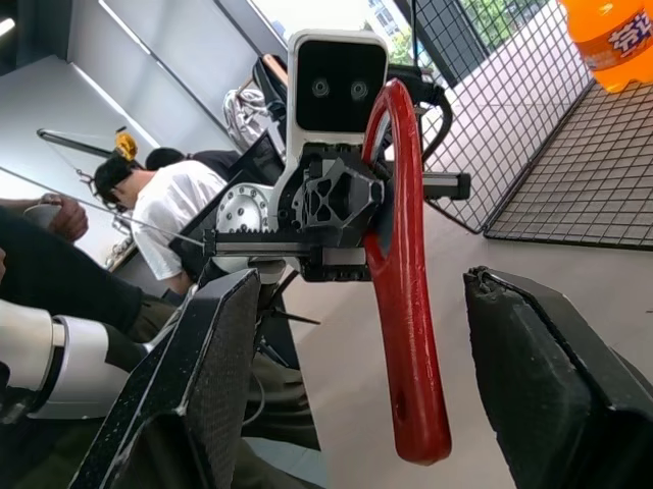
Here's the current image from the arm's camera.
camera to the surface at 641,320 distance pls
0.213 metres.
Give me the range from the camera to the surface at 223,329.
0.076 metres.
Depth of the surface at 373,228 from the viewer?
0.112 metres.
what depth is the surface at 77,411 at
0.275 metres.
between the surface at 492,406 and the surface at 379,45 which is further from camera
The surface at 379,45.
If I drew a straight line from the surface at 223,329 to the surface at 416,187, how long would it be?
0.051 metres.
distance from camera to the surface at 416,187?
0.089 metres.
